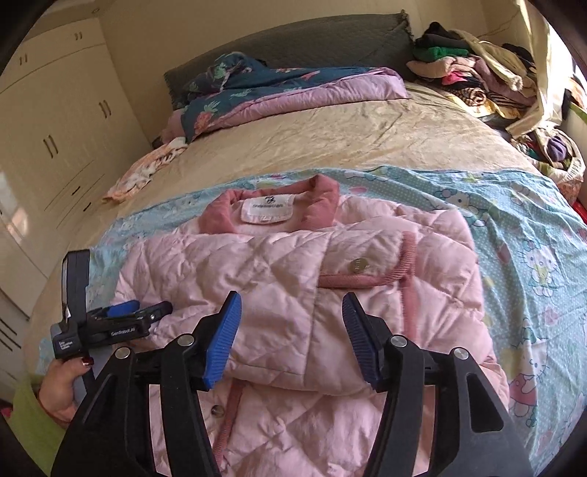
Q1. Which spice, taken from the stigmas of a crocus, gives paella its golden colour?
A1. Saffron

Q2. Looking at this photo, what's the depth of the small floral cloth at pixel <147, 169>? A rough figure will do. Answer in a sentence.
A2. The range from the camera to the small floral cloth at pixel <147, 169> is 90 centimetres.

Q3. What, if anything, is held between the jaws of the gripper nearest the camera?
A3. Nothing; its jaws are open

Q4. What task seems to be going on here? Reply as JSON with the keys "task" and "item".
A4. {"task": "folding clothes", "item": "pink quilted jacket"}

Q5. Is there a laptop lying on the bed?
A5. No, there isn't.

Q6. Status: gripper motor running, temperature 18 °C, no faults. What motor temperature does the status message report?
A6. The motor temperature is reported as 18 °C.

